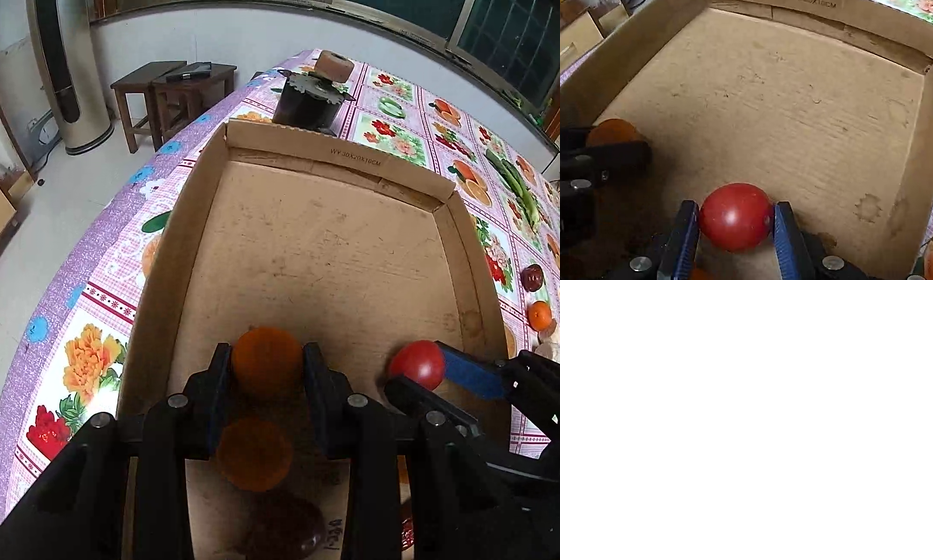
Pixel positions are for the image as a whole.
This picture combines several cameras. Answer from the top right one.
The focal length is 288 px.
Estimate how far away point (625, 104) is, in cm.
19.2
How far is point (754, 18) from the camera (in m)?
0.22
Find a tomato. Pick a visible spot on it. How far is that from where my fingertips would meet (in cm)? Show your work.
Where the fingertips would meet: pixel (735, 214), depth ≈ 12.9 cm
Tomato: pixel (736, 217), depth ≈ 10.7 cm
Forward = object depth − fingertip depth = 10.7 − 12.9 = -2.2 cm
Right of the fingertips ≈ 0.0 cm
Down from the fingertips ≈ -0.5 cm
Straight-line distance = √(forward² + right² + down²) = √((-2.2)² + 0.0² + (-0.5)²) = 2.3 cm
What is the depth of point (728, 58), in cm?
19.9
